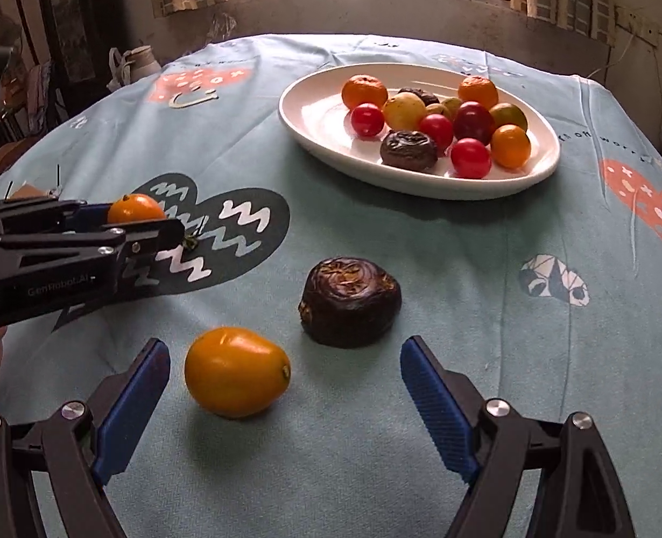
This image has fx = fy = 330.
From where the picture was taken, pixel (485, 377) is about 0.134 m away.
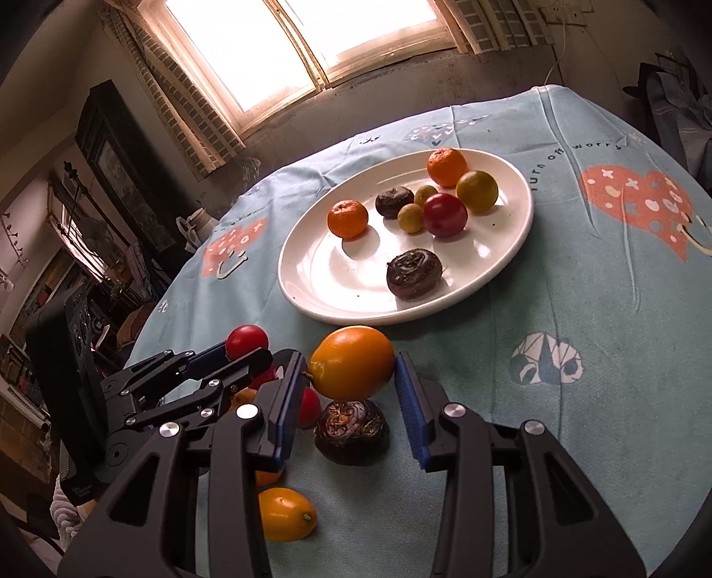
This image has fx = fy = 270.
From where the picture was taken, pixel (137, 387) is about 0.135 m away.
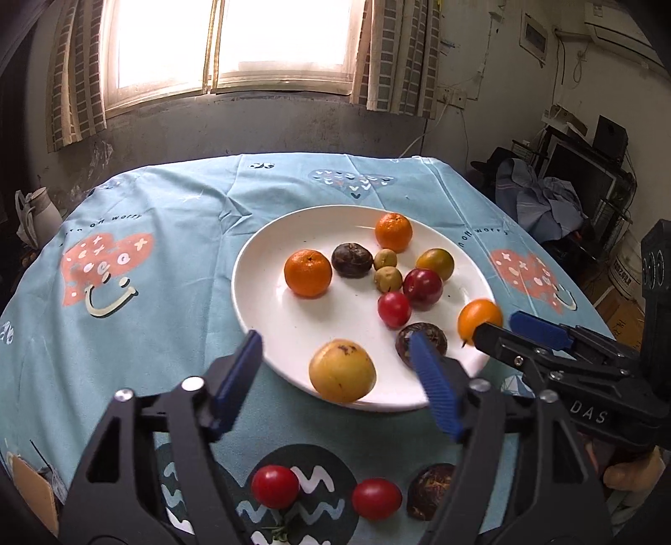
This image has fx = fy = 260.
From where the picture was taken, pixel (397, 328) is about 0.217 m away.
